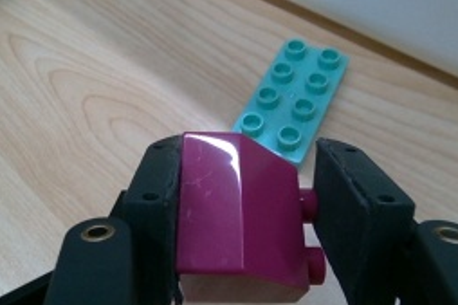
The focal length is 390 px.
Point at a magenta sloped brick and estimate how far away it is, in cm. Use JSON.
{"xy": [235, 215], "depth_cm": 8.5}
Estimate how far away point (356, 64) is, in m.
0.190
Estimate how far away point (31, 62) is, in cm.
21.2
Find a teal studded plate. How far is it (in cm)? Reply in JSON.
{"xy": [293, 98], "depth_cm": 16.9}
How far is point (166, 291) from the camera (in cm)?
7.8
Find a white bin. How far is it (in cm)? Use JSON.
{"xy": [422, 2], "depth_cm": 15.6}
